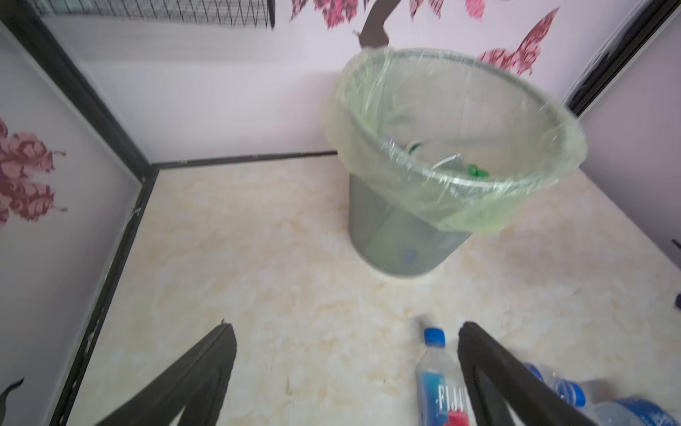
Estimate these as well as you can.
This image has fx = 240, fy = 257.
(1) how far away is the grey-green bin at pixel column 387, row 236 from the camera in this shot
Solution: 35.9 cm
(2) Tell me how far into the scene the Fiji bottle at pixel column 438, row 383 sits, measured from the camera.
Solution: 31.8 cm
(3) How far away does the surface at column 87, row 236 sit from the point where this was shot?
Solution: 43.9 cm
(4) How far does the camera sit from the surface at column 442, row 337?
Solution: 36.1 cm
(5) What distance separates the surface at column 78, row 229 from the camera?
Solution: 42.6 cm
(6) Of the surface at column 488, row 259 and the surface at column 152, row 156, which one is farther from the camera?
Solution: the surface at column 152, row 156
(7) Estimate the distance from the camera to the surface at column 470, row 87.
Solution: 37.6 cm
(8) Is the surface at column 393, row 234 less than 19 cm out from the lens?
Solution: nope
